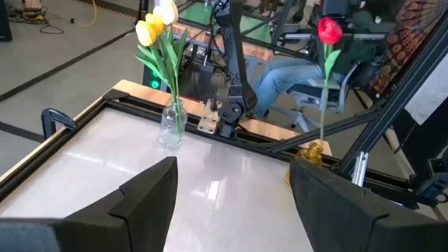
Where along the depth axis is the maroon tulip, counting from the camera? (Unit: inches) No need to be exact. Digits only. 17
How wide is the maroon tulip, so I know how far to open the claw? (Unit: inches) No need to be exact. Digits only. 2
